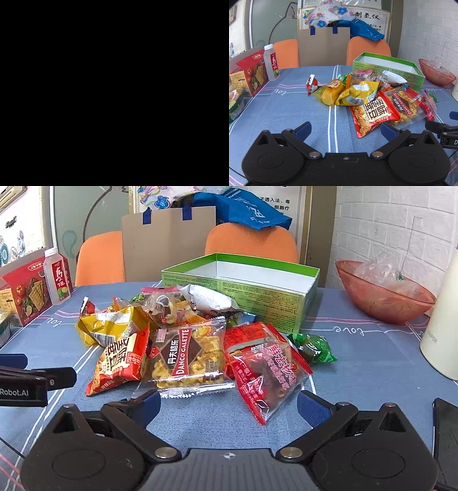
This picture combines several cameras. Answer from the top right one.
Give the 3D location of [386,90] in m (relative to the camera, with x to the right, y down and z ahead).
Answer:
(0.108, -0.022, 0.278)

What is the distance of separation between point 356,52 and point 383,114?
0.61m

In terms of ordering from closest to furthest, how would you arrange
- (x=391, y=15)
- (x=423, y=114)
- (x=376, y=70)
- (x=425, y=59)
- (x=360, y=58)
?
1. (x=423, y=114)
2. (x=376, y=70)
3. (x=360, y=58)
4. (x=425, y=59)
5. (x=391, y=15)

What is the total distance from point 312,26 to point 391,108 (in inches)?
32.61

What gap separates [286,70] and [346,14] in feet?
2.22

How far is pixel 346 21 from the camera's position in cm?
65.7

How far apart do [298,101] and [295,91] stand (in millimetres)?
55

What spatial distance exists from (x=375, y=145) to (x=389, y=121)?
0.05 m

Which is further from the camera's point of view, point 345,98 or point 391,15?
point 391,15

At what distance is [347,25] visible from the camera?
0.68 meters

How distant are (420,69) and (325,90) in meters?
0.82

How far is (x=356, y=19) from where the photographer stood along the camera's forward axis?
0.79 meters

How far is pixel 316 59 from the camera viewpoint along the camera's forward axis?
770 millimetres

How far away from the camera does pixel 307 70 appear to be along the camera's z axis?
0.45 metres

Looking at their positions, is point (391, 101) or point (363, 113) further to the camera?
point (391, 101)

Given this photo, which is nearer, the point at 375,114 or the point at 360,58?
the point at 375,114

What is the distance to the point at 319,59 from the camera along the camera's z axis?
0.77m

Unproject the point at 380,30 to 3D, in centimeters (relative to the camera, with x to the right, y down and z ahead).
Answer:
(34.4, -69.0, 88.9)

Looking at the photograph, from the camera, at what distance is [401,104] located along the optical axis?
22.8 centimetres

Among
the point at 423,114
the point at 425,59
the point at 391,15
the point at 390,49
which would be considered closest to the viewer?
the point at 423,114

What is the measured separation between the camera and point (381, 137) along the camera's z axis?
0.19 m

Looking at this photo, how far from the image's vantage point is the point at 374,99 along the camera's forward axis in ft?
0.74

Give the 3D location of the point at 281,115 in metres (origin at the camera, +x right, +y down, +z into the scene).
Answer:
(-0.159, 0.042, 0.224)
